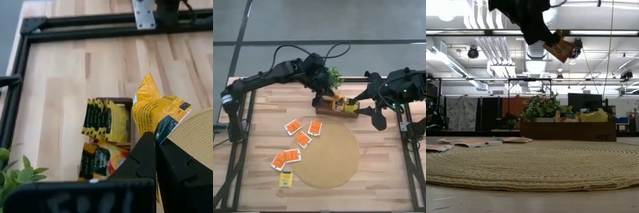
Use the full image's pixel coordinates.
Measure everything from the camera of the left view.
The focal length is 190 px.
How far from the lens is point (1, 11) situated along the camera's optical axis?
1.990 meters

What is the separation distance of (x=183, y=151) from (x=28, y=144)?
37.5 centimetres

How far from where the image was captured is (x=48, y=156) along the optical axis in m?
0.384

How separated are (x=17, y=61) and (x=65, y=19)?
16.7cm

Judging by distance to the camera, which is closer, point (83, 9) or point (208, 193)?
point (208, 193)

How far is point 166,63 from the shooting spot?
0.457 m

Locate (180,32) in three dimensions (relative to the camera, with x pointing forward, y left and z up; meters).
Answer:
(0.500, -0.201, 0.204)

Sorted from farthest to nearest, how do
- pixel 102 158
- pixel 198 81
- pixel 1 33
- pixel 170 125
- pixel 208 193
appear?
1. pixel 1 33
2. pixel 198 81
3. pixel 102 158
4. pixel 170 125
5. pixel 208 193

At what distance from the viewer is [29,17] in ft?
1.803

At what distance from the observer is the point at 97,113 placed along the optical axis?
0.327m

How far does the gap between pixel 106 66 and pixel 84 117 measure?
139mm

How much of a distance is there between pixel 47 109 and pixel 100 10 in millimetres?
334

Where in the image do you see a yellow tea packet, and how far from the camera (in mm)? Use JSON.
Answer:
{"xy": [158, 109], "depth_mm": 108}

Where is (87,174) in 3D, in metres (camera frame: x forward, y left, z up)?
(0.292, 0.027, -0.102)

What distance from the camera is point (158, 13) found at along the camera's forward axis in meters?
0.475

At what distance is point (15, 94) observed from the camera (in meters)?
0.445

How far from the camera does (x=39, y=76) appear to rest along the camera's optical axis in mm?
479

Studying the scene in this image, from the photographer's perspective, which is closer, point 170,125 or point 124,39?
point 170,125
